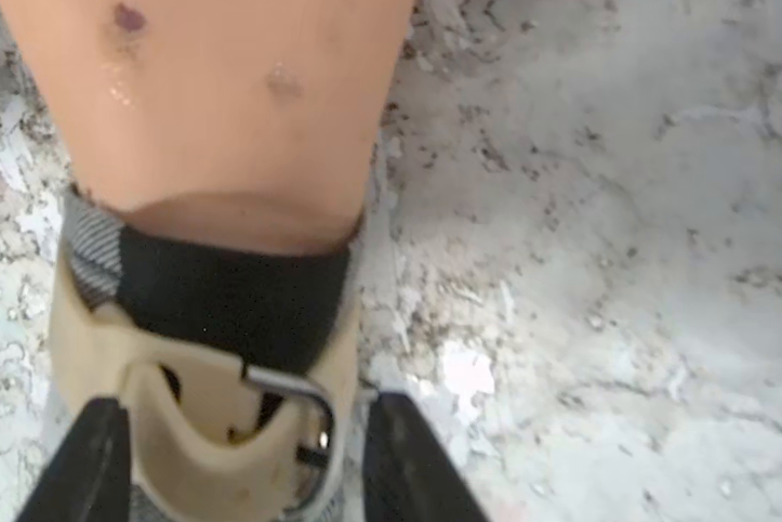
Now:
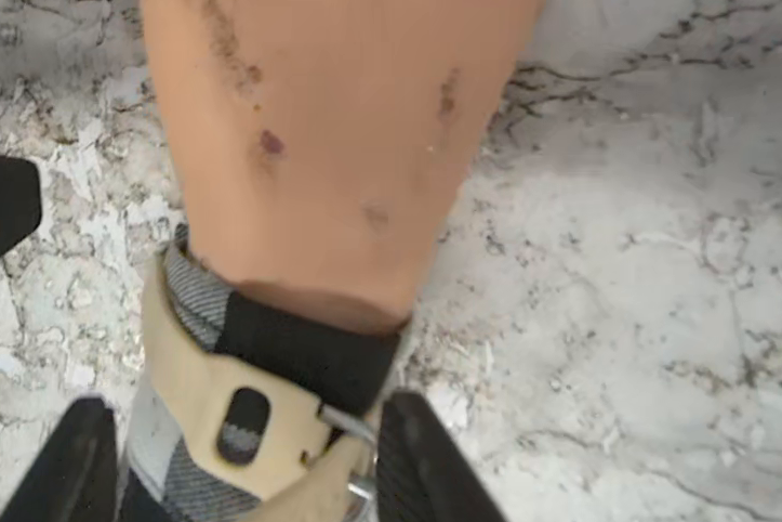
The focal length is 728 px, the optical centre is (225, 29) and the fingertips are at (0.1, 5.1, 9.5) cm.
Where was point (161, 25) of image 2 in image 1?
out of view
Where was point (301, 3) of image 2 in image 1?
out of view
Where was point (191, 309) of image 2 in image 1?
[86, 256]
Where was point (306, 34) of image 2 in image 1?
out of view
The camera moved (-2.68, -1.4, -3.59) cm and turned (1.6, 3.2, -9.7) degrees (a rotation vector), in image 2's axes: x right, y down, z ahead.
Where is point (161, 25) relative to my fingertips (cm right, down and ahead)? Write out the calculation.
In image 1: out of view, so can't triangulate
Estimated depth ≈ 14.2 cm
Right of the camera = (x - centre x) · depth / focal length = (161 - 225) · 14.2 / 728 = -1.2 cm
Down from the camera = (y - centre y) · depth / focal length = (25 - 29) · 14.2 / 728 = -0.1 cm
From the fingertips = (right, down, depth) - fingertips = (-1.2, -0.1, 14.2) - (0.1, 5.1, 9.5) = (-1.3, -5.2, 4.7) cm
Between the fingers? no
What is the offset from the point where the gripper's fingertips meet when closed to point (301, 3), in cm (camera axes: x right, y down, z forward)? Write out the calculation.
In image 1: out of view, so can't triangulate
Estimated depth ≈ 14.3 cm
Right of the camera = (x - centre x) · depth / focal length = (301 - 225) · 14.3 / 728 = 1.5 cm
Down from the camera = (y - centre y) · depth / focal length = (3 - 29) · 14.3 / 728 = -0.5 cm
From the fingertips = (right, down, depth) - fingertips = (1.5, -0.5, 14.3) - (0.1, 5.1, 9.5) = (1.4, -5.6, 4.8) cm
Between the fingers? no
